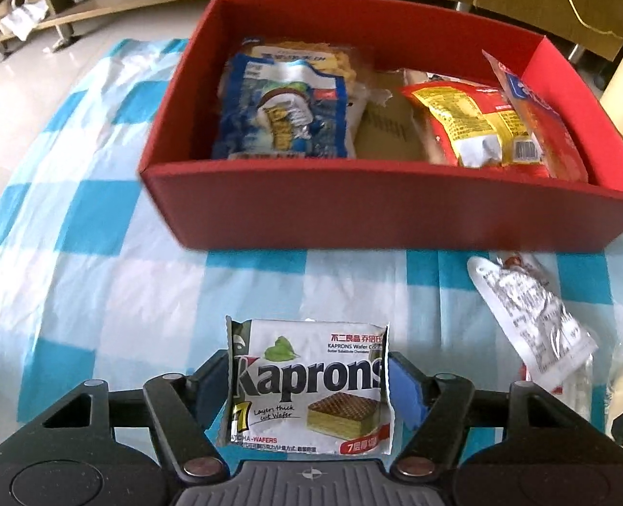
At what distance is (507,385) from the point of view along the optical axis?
0.555 ft

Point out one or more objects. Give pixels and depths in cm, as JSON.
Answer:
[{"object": "red box", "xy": [389, 211], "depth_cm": 16.4}, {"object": "blue-and-white cloth", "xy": [70, 265], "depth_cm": 19.0}, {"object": "white sachet", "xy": [529, 322], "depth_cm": 16.5}]

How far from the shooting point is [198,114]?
0.192 metres

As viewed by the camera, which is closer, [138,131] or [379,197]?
[379,197]

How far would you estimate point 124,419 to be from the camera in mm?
84

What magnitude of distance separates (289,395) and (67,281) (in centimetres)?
15.6

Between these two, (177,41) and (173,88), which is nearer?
(173,88)

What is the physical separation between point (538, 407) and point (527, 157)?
0.573 ft

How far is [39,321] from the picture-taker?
0.570ft

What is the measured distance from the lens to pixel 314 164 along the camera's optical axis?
0.138m

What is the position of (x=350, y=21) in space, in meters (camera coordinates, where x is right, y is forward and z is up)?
(0.030, 0.239, 0.181)

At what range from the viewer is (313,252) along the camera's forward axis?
0.198m

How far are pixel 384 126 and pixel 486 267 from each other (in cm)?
12.0

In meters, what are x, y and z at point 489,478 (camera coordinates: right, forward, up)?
(0.033, 0.050, -0.040)

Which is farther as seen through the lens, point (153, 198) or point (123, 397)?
point (153, 198)

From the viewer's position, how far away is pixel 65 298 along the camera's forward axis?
18.1 centimetres

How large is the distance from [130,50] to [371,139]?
0.908 feet

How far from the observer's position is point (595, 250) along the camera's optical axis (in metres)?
0.199
